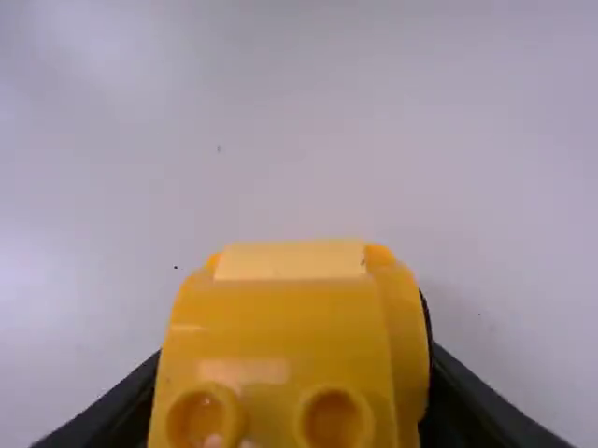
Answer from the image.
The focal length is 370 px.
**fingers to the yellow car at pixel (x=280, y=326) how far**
36 millimeters

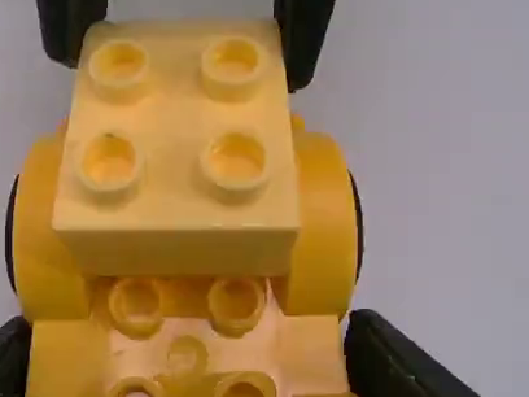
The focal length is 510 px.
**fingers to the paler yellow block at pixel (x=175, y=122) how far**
43 millimeters

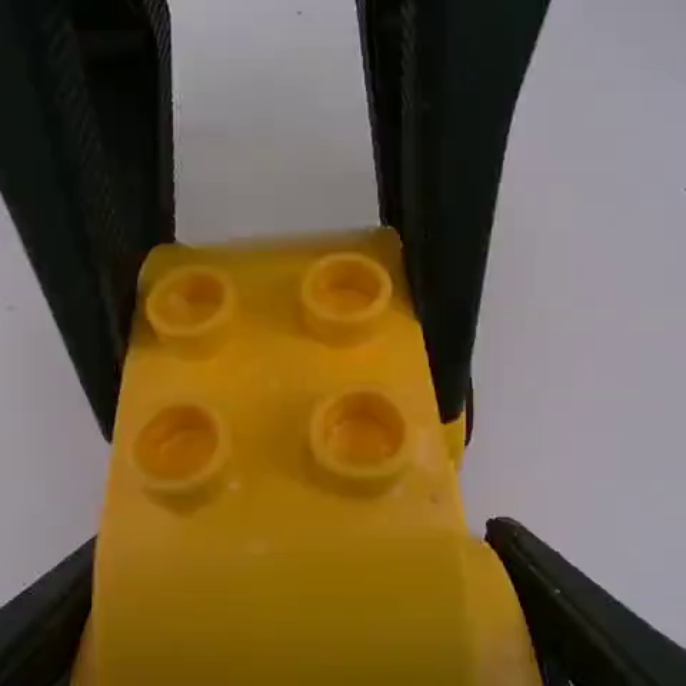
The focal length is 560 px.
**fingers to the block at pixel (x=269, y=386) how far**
43 millimeters

